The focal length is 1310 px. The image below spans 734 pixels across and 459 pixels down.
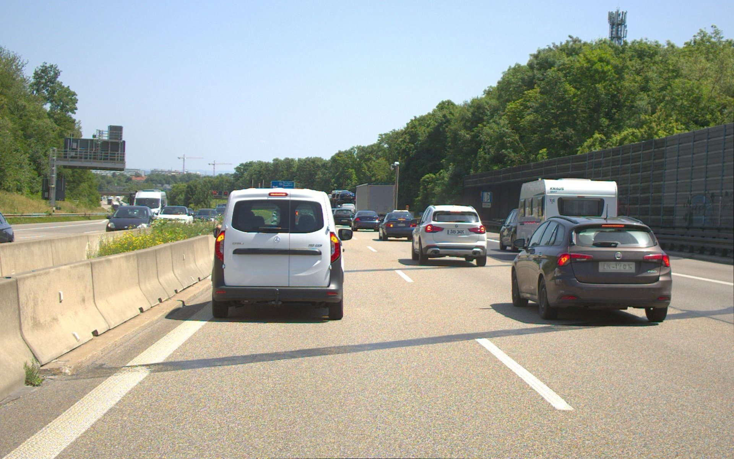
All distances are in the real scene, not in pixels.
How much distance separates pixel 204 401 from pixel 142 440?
1859 millimetres

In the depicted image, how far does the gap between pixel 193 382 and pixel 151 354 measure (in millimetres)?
2204

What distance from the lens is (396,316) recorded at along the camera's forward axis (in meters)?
18.8

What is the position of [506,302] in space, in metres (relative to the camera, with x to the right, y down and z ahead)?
(2.35, 1.28, 21.71)

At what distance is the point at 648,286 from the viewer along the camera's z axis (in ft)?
56.0

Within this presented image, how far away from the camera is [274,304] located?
16.7 metres

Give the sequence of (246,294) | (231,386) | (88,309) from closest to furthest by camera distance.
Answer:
(231,386) < (88,309) < (246,294)

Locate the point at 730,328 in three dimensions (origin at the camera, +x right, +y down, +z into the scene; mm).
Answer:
(4922, 1390, 17625)

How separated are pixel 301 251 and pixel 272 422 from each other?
24.7ft

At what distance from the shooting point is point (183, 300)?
1995 centimetres

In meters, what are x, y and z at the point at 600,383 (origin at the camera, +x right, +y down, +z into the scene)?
(2.10, 1.40, 11.67)

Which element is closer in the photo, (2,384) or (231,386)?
(2,384)

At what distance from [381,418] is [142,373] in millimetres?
3265

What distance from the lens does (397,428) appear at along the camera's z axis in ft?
30.3

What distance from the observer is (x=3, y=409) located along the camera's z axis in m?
9.71

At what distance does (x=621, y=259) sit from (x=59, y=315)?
7.79 m

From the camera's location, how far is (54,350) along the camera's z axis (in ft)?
38.6

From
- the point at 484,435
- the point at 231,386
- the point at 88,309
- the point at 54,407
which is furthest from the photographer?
the point at 88,309

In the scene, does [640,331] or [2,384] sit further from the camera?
[640,331]

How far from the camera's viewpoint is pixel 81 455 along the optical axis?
801 cm

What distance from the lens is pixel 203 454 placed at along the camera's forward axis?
8.04 metres

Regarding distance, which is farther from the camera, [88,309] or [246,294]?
[246,294]

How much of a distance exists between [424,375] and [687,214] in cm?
4588
